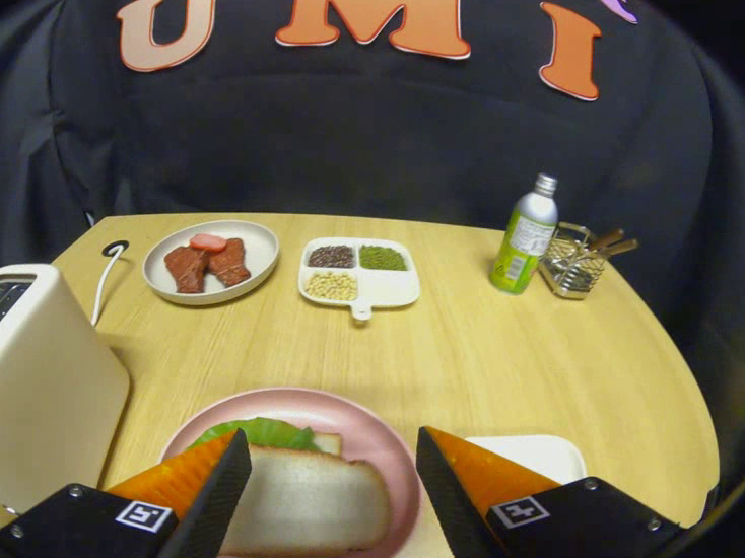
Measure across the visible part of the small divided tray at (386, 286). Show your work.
True span ≈ 16.3 cm
Opposite edges: (298, 279), (418, 279)
Span in the image = 418 - 298 = 120 px
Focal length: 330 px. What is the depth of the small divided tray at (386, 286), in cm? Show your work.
Depth = focal length * true span / span in the image = 330 * 16.3 / 120 = 44.8 cm
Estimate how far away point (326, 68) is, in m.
0.48
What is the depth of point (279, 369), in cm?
33.0
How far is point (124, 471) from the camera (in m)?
0.21
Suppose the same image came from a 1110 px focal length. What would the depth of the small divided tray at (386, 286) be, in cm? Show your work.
Depth = focal length * true span / span in the image = 1110 * 16.3 / 120 = 150.8 cm
